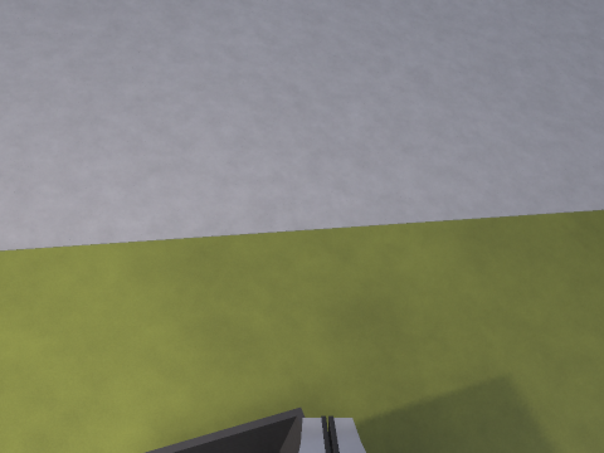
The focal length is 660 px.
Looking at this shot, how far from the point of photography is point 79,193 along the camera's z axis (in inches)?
65.20

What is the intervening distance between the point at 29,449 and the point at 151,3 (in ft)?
7.065

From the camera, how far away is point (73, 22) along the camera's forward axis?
2105mm

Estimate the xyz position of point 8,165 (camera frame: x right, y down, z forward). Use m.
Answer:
(-0.746, -0.155, 1.664)

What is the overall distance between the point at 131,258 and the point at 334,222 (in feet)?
4.473

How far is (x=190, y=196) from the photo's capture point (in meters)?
1.729

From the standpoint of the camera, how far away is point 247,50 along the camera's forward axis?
2.207 meters

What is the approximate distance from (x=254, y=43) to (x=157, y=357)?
1983 mm

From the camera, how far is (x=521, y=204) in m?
2.000

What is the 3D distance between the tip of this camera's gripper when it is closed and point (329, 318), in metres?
0.268

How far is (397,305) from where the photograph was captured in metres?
0.457

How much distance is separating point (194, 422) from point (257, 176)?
4.863 ft

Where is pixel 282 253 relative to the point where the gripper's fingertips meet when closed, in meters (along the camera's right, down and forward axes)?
(-0.020, -0.032, 0.295)

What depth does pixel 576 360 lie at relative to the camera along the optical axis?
1.510ft

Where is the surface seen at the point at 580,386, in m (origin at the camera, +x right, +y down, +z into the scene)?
(0.188, 0.108, 0.446)

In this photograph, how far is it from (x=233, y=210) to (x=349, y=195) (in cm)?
34.4

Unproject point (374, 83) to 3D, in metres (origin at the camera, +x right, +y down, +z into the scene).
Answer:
(0.246, -0.486, 2.243)

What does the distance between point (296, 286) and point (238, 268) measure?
0.135ft

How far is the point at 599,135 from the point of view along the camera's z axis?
233.6 cm

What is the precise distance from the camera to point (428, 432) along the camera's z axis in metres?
0.399
